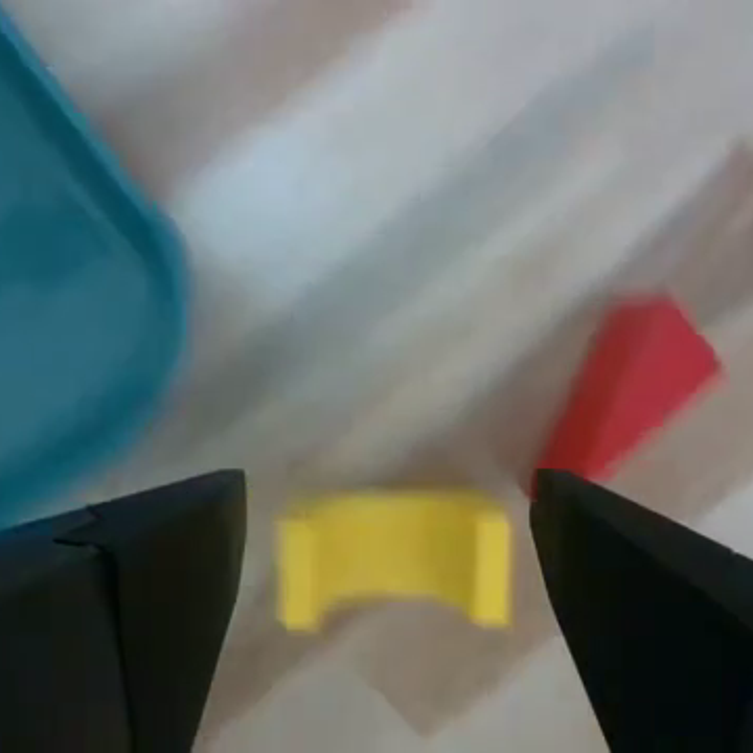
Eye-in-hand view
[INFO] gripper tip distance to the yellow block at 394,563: 79 mm.
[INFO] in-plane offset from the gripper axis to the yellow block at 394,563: Right 8 mm, then down 52 mm.
